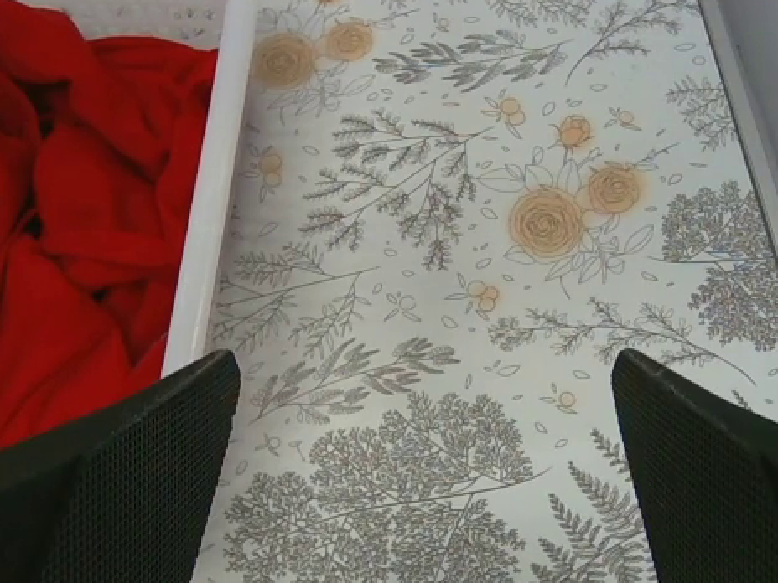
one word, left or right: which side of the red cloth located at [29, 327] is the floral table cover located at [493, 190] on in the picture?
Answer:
Right
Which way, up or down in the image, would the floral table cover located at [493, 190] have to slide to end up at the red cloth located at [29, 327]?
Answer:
Down
